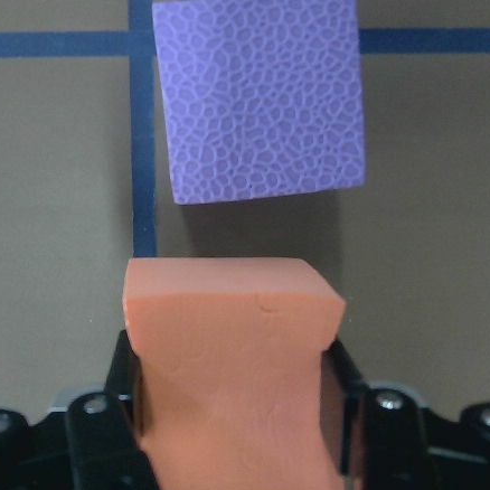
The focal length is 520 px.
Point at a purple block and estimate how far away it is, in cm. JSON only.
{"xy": [260, 67], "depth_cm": 15.1}
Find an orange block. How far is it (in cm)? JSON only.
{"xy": [229, 333], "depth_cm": 14.3}
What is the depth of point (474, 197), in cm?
22.1
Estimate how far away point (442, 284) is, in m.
0.227
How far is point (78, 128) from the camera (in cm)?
21.5
